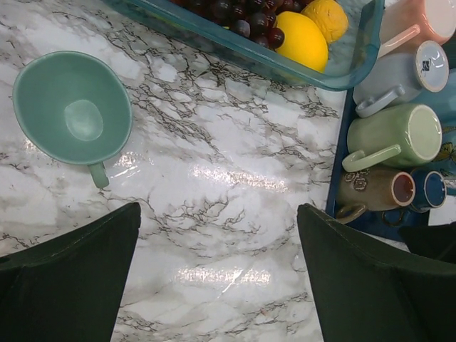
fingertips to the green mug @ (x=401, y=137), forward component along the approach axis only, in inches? About 6.9 inches.
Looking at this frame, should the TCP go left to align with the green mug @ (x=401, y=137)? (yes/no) No.
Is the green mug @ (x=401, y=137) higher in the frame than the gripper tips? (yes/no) Yes.
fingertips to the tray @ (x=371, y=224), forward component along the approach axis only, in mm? About 136 millimeters.
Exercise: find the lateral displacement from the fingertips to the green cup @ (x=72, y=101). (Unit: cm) Left 15.1 centimeters.
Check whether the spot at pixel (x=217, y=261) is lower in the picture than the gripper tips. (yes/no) Yes.
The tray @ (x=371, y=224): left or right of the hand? Right.
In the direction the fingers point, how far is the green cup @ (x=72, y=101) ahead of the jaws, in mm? About 151 millimeters.
